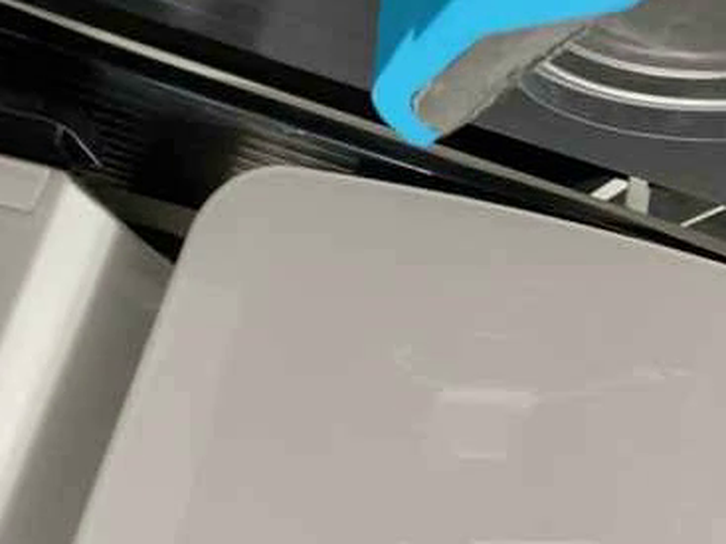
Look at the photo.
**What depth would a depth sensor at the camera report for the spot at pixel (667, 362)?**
Approx. 310 mm

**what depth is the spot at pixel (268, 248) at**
Approx. 322 mm

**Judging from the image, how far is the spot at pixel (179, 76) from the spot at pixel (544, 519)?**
Approx. 196 mm

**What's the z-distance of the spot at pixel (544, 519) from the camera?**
Approx. 298 mm

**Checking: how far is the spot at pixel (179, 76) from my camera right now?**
Approx. 317 mm

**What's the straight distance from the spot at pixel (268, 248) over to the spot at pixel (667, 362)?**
Approx. 148 mm

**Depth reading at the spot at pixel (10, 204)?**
Approx. 288 mm

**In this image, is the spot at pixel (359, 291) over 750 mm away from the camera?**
Nope

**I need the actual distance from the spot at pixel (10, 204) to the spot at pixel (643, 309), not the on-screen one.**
Approx. 213 mm

